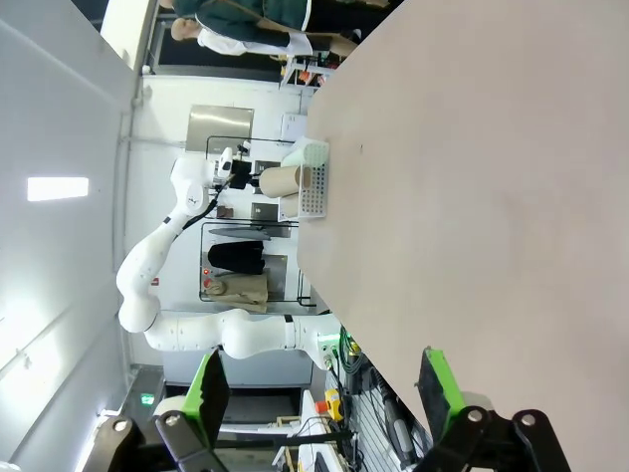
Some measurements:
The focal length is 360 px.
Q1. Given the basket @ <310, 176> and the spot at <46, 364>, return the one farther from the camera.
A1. It's the spot at <46, 364>.

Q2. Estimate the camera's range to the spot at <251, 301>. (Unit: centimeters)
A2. Roughly 409.1 centimeters from the viewpoint.

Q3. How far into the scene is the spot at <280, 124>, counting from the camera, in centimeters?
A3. The spot at <280, 124> sits about 414.2 centimeters away.

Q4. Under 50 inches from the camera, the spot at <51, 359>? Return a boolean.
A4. False

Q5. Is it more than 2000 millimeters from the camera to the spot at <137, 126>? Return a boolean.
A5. True

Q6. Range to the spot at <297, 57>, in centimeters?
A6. 282.7 centimeters from the camera.

